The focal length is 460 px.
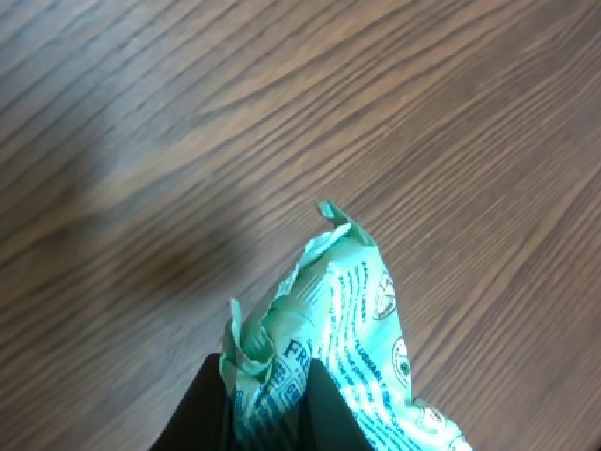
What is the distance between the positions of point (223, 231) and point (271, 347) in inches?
4.53

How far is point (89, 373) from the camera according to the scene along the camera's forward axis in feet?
0.57

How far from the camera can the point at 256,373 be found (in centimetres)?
7.8

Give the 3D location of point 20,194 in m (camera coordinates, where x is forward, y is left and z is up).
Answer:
(0.152, 0.099, 0.011)

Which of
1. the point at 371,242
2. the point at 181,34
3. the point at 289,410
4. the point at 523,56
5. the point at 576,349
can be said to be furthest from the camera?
the point at 576,349

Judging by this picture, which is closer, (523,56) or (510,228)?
(523,56)

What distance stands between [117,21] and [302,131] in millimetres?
85

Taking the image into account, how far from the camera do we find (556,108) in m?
0.27

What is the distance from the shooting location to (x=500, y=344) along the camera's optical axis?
28.9 centimetres

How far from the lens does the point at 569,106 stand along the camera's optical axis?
27.9 cm

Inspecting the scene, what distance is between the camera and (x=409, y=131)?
0.23m

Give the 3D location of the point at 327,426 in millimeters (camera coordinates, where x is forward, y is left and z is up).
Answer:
(66, -4, -29)

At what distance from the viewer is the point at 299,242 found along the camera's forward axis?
21.0 cm

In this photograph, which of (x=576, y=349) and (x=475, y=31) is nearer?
(x=475, y=31)

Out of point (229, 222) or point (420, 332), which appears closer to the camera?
point (229, 222)

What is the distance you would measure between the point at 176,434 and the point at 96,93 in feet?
0.45

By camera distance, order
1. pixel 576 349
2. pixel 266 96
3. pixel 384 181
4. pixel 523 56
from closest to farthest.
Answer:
pixel 266 96 < pixel 384 181 < pixel 523 56 < pixel 576 349

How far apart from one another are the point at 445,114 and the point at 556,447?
10.22 inches

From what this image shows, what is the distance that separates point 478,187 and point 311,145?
10.7cm

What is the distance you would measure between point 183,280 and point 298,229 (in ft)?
0.18

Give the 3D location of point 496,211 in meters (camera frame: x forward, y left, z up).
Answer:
(0.267, -0.109, 0.008)

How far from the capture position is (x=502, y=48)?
0.808 ft

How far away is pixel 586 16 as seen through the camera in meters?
0.27
